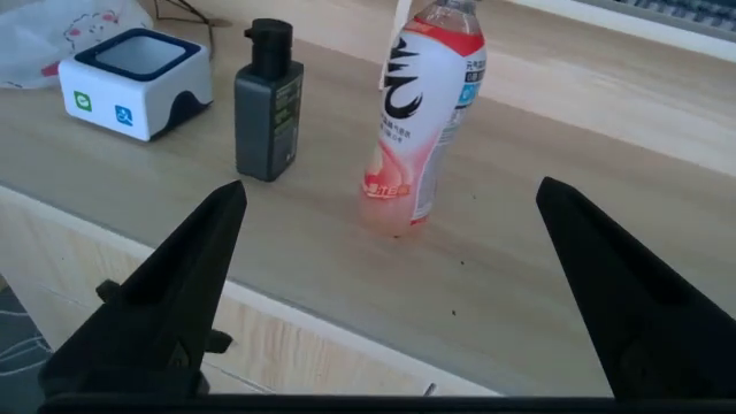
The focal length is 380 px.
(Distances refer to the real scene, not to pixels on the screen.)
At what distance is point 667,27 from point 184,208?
531 mm

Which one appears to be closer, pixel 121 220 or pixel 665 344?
pixel 665 344

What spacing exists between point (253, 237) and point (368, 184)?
0.350 ft

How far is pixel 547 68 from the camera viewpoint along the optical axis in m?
0.56

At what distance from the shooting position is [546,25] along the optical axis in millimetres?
525

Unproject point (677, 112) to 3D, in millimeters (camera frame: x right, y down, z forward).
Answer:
(443, -136, 541)

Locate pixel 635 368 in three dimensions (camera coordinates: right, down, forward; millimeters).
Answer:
(56, 34, 79)

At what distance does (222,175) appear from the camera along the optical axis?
1.208 feet

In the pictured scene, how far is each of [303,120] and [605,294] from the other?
0.43 metres

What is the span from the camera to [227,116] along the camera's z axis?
0.45 meters

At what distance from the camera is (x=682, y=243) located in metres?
0.44

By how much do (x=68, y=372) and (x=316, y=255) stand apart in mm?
258

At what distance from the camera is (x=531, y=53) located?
1.819 feet

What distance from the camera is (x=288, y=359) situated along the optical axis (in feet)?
1.06

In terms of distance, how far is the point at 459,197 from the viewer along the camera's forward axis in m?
0.41

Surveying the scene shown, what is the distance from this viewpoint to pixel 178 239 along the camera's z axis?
89 mm

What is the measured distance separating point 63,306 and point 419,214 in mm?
422

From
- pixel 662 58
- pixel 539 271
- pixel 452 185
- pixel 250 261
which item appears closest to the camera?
pixel 250 261

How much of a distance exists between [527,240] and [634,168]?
0.28 m

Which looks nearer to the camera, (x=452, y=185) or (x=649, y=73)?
(x=452, y=185)

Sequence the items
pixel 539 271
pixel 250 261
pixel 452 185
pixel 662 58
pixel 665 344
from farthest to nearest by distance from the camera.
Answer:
pixel 662 58 → pixel 452 185 → pixel 539 271 → pixel 250 261 → pixel 665 344

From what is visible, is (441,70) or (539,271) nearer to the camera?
(441,70)

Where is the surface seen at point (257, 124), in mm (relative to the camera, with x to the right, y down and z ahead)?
(-94, -70, 323)
